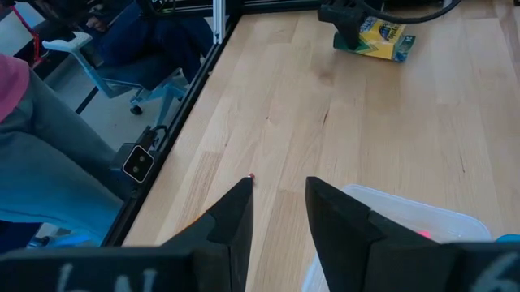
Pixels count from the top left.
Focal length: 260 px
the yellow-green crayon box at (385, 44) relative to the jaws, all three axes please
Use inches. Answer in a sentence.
You'd move 7.1 inches to the right, 2.4 inches up and 13.1 inches forward.
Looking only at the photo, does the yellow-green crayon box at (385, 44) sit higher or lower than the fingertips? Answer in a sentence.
The yellow-green crayon box at (385, 44) is higher in the photo.
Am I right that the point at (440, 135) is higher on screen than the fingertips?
Yes.
